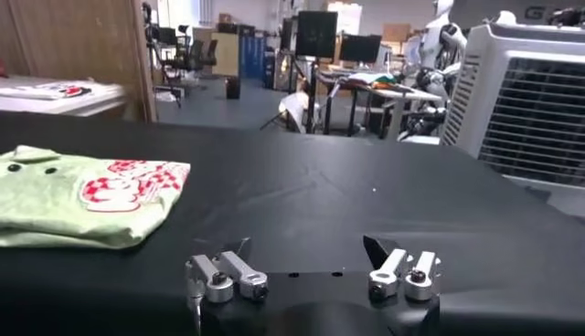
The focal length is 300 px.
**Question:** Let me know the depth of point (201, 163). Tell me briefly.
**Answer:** Close to 23.0 inches.

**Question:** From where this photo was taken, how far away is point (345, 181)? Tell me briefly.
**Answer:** 22.0 inches.

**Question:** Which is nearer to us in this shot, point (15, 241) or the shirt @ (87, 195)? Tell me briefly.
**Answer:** Going with point (15, 241).

